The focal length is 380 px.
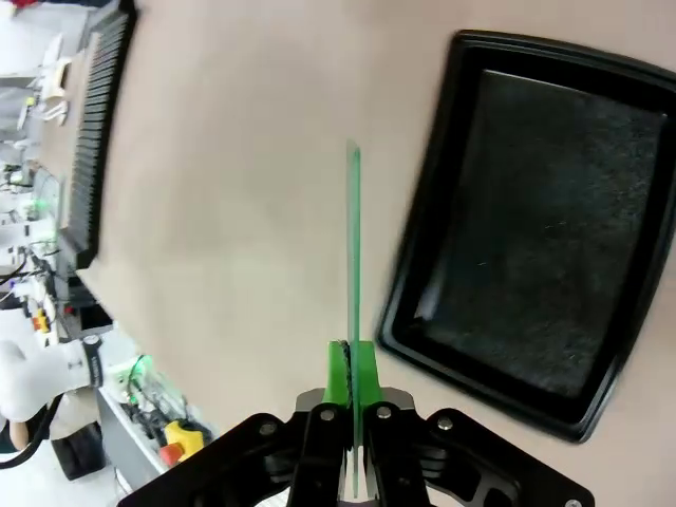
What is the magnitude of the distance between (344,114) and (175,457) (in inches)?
27.32

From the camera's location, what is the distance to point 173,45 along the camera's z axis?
404 millimetres

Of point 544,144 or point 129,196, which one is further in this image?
point 129,196

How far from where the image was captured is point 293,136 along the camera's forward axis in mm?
287

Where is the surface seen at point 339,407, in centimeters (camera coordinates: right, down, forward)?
(0.0, 4.3, 10.5)

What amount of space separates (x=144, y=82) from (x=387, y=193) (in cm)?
43.5

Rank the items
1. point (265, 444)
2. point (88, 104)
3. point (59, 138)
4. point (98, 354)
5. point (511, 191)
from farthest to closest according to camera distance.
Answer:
point (59, 138) > point (98, 354) > point (88, 104) > point (511, 191) > point (265, 444)

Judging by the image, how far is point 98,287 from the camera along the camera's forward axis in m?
0.598

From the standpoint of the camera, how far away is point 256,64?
1.016ft

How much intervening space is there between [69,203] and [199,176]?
1.628ft

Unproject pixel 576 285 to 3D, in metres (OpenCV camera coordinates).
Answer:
(0.121, 0.013, 0.167)

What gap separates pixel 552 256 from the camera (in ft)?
0.572

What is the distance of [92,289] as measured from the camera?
2.062ft

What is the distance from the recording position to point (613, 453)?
15.9cm

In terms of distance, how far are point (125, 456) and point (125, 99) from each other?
99.1 centimetres

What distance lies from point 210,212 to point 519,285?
28.9 cm

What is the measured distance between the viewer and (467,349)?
0.206m

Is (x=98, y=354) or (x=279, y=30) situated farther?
(x=98, y=354)

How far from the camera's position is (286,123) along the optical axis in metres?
0.291

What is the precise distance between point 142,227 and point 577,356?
0.497 meters

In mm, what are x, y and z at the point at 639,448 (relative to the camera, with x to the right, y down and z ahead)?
(173, 108, 149)

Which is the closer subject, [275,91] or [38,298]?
[275,91]

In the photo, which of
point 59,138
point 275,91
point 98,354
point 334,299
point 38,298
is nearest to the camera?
point 334,299
